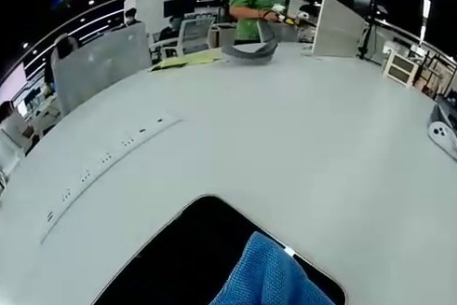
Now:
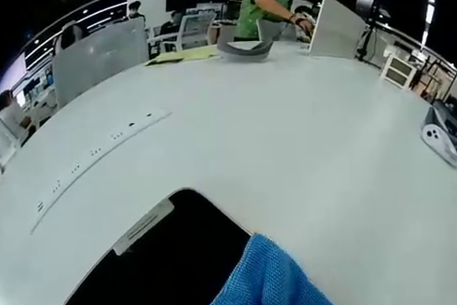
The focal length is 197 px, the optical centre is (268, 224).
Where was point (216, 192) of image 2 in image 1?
[236, 197]
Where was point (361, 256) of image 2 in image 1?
[378, 255]
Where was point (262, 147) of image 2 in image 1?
[277, 151]
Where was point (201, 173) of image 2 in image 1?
[219, 178]
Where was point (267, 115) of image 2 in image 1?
[279, 118]
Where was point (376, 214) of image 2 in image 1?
[390, 214]
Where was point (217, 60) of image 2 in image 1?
[222, 63]
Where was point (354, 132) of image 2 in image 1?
[363, 133]
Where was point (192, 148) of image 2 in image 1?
[207, 154]
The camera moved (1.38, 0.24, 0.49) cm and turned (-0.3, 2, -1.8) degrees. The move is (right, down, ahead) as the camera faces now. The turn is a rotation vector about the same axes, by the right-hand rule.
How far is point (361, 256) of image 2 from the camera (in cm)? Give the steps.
Match in image 1: (378, 255)
Lens distortion: too large to triangulate
Depth by eye ~ 17.3 cm
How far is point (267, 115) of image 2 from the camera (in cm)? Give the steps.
Match in image 1: (279, 118)
Lens distortion: too large to triangulate
Depth by eye ~ 27.1 cm
